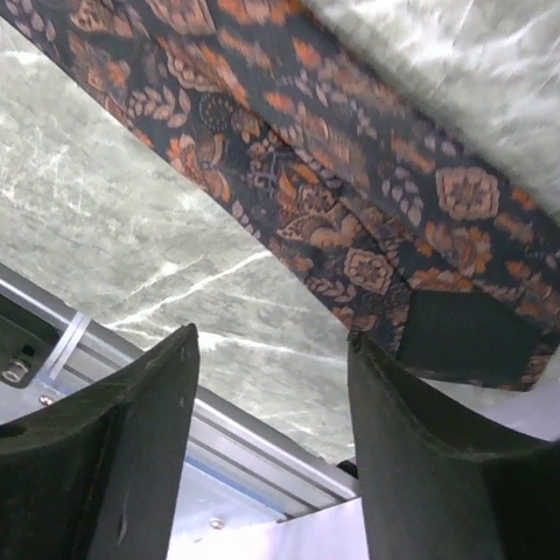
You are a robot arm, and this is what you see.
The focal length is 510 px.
how far do I still have to push forward to be even with the fabric at (391, 218)
Options: 0.06 m | 0.03 m
0.03 m
To get my fingers lined up with the fabric at (391, 218), which way and how far do I move sideways?
Options: 0.04 m to the left | 0.04 m to the right
0.04 m to the right
